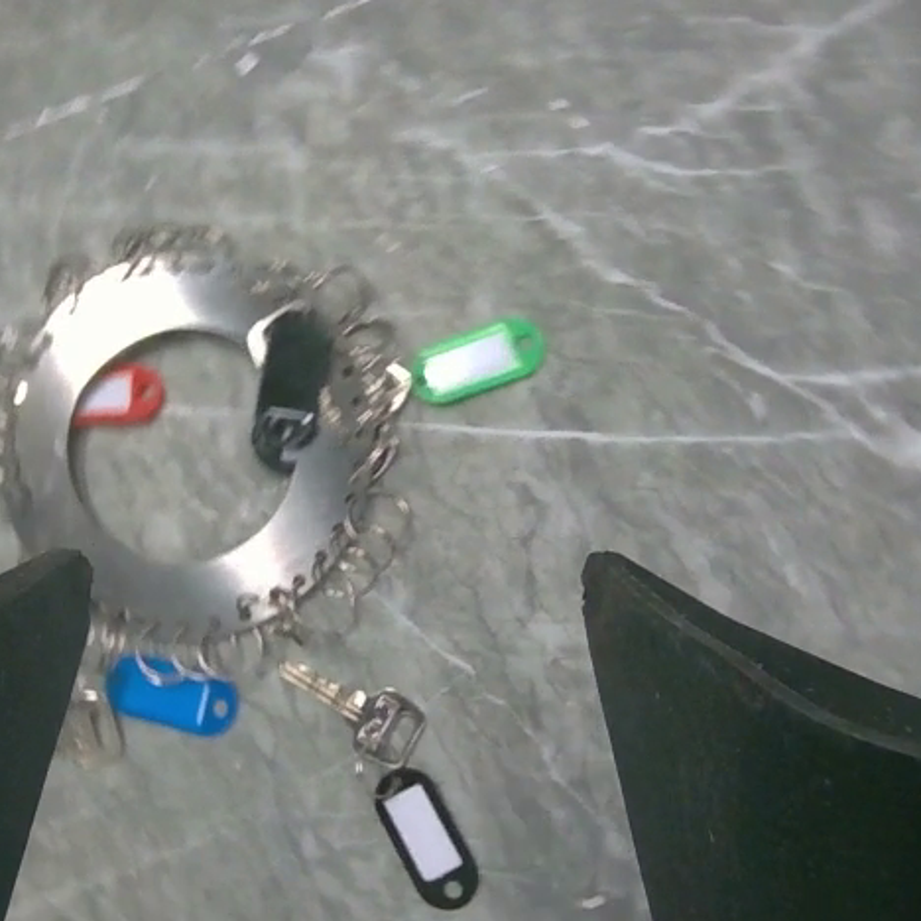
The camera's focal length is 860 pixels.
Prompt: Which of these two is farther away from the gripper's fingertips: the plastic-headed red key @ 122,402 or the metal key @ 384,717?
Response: the plastic-headed red key

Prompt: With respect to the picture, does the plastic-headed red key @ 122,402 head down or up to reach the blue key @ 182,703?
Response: down

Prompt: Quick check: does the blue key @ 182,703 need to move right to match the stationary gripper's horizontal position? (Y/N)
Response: Y

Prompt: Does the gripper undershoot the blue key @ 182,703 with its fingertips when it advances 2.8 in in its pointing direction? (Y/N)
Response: N

